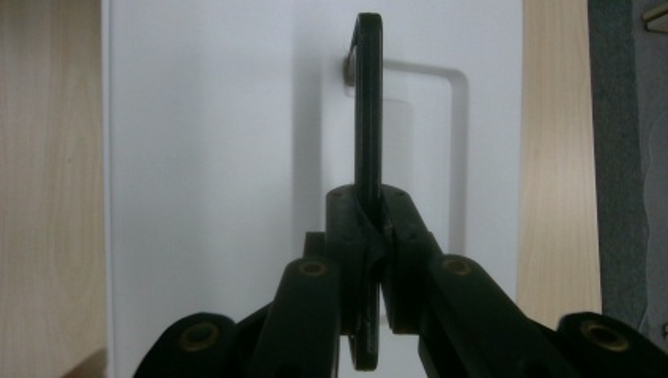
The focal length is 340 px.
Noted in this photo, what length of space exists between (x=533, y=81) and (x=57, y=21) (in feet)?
1.511

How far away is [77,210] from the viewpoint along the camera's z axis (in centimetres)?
27.3

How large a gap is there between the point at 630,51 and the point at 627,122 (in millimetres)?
262

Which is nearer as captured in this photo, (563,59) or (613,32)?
(563,59)

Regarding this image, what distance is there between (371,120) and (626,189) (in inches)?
62.92

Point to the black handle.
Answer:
(366,118)

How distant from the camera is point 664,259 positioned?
4.263 feet

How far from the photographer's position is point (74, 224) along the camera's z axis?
27.2cm

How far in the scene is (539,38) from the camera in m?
0.389

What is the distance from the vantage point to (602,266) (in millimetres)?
1225

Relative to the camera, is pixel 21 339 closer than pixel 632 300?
Yes

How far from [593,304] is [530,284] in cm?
9.8

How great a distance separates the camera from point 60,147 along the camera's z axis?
10.62 inches

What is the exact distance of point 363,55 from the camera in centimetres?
7.0

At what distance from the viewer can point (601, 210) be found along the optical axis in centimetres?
122.4

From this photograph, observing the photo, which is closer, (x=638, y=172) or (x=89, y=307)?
(x=89, y=307)

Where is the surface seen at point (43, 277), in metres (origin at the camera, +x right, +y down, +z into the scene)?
(-0.227, 0.070, 0.266)

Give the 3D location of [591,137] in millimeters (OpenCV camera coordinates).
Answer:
(310, -61, 408)
